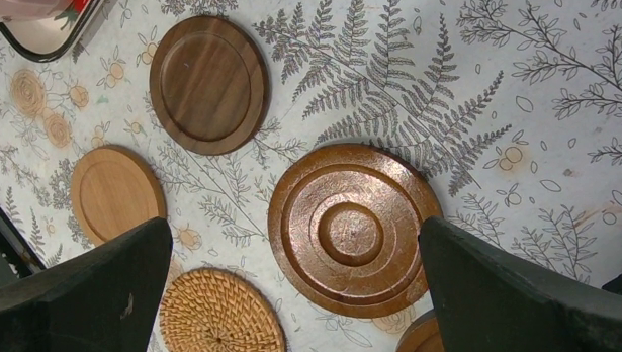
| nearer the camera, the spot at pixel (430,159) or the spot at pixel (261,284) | The spot at pixel (430,159) |
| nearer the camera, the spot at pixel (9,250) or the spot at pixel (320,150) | The spot at pixel (320,150) |
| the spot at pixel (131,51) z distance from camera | 0.305m |
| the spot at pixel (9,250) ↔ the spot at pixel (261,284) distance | 0.270m |
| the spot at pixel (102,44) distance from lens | 0.312m |
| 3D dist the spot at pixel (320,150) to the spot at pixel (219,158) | 0.076m |
